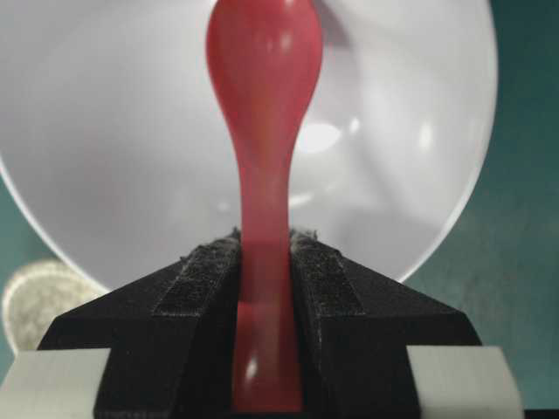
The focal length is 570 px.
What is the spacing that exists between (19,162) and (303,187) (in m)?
0.100

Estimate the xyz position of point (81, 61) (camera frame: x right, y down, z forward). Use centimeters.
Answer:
(-6.7, -5.4, 19.5)

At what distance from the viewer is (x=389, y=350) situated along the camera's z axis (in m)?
0.083

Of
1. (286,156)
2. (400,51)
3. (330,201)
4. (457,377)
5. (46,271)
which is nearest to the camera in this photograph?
(457,377)

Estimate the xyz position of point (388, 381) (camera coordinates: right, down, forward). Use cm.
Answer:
(1.5, 2.2, 7.7)

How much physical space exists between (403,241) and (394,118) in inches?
1.75

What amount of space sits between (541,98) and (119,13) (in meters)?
0.155

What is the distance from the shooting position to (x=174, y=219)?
21.7 cm

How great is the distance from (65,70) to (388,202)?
0.118m

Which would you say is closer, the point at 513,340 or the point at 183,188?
the point at 183,188

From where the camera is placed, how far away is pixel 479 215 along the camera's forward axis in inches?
9.17

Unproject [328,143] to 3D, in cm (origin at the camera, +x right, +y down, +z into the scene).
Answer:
(2.0, -2.8, 21.3)

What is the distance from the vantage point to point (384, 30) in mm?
187

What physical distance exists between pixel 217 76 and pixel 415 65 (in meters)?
0.064

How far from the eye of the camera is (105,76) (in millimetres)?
203

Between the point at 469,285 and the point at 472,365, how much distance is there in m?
0.177

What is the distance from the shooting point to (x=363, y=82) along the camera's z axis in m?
0.201

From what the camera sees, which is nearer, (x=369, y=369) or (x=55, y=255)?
(x=369, y=369)

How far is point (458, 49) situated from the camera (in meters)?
0.162

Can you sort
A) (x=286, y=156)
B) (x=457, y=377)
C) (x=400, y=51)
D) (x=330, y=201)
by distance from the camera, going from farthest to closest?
(x=330, y=201)
(x=400, y=51)
(x=286, y=156)
(x=457, y=377)

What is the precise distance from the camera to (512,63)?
0.680 feet

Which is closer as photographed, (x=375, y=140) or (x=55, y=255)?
(x=375, y=140)

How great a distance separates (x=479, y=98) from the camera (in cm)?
15.9
